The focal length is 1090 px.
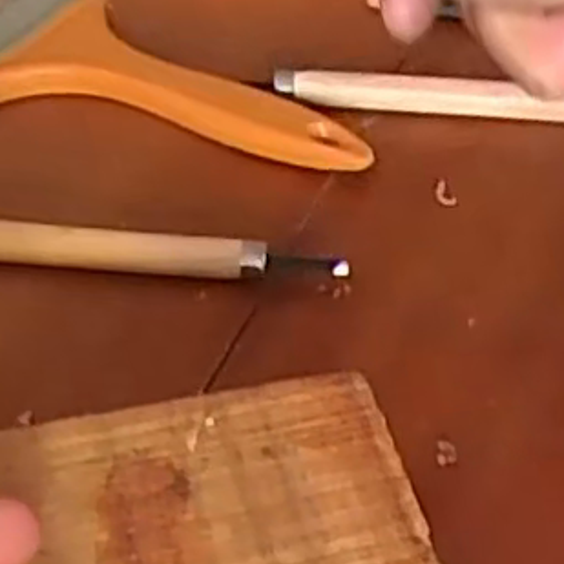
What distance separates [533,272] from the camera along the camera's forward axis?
12.24 inches

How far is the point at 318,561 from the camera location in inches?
7.85

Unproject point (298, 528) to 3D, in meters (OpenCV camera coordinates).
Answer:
(0.003, 0.046, 0.204)

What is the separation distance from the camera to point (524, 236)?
323mm

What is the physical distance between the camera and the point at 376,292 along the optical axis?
305mm

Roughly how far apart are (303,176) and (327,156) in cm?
1.1

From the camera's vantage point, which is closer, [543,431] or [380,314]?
[543,431]

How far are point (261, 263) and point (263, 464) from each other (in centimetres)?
9.9

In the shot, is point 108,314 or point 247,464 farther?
point 108,314

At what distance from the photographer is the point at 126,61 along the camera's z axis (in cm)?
37.0

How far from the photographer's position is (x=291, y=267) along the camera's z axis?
0.308 meters

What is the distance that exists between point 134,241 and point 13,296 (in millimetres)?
39

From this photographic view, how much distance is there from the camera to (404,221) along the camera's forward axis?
0.329 meters

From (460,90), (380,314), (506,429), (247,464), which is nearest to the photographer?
(247,464)

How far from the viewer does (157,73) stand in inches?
14.35

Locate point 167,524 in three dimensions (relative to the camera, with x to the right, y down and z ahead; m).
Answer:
(-0.022, 0.046, 0.205)

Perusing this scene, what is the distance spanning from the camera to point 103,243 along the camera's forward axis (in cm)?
30.8

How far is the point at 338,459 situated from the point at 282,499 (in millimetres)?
15

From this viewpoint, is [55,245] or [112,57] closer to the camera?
[55,245]

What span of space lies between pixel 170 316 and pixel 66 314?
0.098 feet

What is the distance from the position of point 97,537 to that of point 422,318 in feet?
0.409

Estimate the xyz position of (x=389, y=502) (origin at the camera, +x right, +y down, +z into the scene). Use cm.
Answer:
(2.1, 4.3, 20.8)

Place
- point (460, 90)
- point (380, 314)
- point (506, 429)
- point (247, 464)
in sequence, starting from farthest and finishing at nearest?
1. point (460, 90)
2. point (380, 314)
3. point (506, 429)
4. point (247, 464)
